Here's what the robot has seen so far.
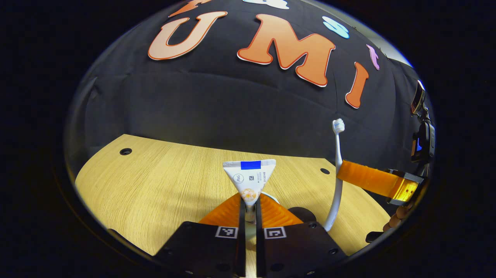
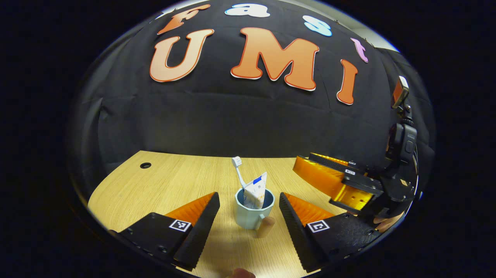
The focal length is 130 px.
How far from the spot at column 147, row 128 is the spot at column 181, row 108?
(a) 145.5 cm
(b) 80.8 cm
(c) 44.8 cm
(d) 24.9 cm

d

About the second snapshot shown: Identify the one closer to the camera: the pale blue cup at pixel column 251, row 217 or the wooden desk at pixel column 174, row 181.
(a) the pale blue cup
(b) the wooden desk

a

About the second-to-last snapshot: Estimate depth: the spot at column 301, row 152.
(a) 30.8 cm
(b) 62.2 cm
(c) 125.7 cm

b

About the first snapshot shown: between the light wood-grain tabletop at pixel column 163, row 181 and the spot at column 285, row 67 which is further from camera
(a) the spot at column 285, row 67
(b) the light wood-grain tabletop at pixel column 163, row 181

a

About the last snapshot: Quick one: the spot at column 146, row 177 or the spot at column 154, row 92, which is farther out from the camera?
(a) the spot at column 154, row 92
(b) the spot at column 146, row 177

a

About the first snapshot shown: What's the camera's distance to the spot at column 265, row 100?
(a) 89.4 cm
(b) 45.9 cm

b

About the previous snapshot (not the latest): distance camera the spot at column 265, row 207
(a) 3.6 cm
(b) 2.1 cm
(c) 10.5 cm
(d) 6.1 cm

c

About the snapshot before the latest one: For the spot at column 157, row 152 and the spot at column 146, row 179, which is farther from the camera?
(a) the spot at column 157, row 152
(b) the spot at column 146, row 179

a

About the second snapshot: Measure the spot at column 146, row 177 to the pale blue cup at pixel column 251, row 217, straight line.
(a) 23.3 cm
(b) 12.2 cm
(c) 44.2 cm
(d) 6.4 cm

c

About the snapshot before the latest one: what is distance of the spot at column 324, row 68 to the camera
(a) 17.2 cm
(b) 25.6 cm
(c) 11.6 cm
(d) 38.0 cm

d

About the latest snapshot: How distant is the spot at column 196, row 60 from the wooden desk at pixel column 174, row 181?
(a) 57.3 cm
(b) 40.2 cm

a

